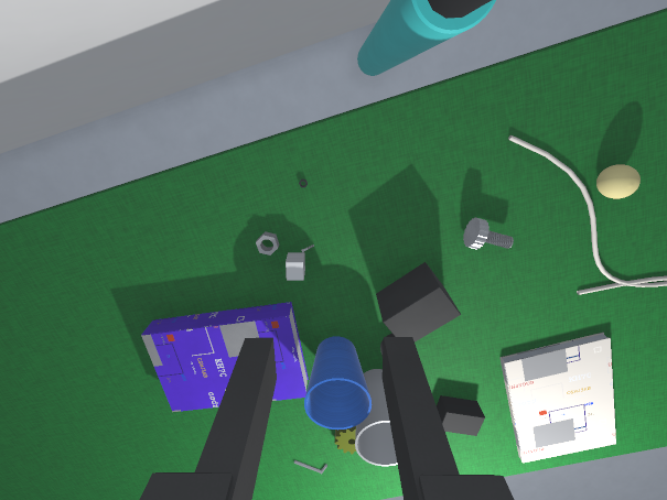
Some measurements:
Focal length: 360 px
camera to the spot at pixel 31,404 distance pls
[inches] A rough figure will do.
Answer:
23
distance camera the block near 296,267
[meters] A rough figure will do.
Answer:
0.45
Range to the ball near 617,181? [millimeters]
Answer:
411
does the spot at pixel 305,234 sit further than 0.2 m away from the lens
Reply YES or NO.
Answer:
YES
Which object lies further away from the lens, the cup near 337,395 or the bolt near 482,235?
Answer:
cup
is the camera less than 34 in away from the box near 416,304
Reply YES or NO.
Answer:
YES
